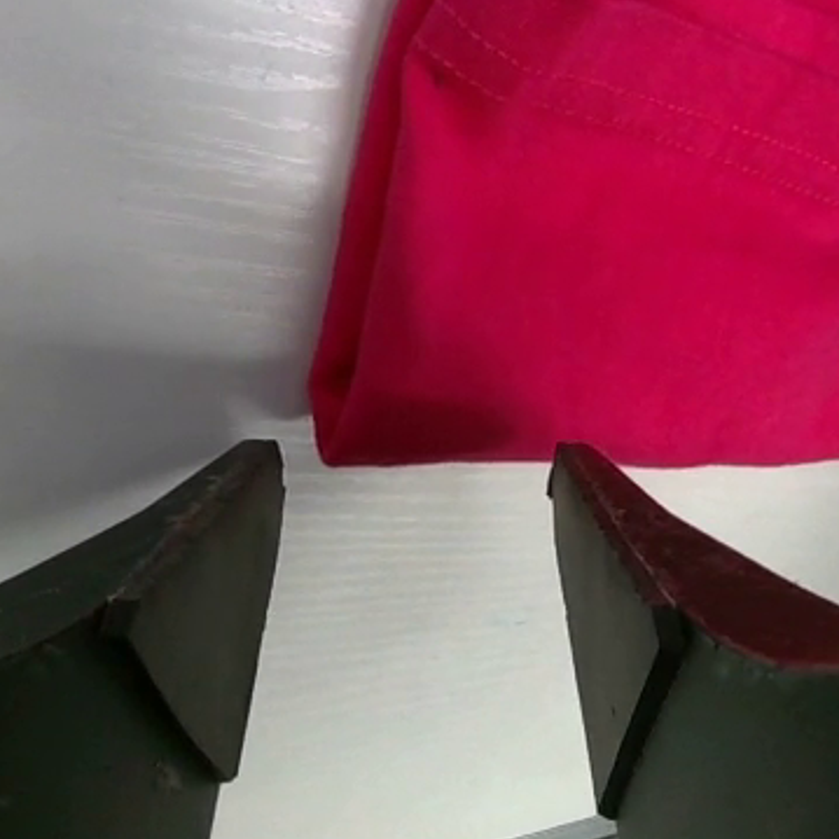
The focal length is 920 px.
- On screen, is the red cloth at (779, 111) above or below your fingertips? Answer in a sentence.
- The red cloth at (779, 111) appears above the fingertips in the image.
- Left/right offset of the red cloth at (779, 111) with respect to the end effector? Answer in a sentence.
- Relative to the jaws, the side-to-side position of the red cloth at (779, 111) is 0.070 m right.
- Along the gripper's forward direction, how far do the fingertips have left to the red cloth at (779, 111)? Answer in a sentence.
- Along where the gripper points, the separation between its tips and the red cloth at (779, 111) is 0.067 m.
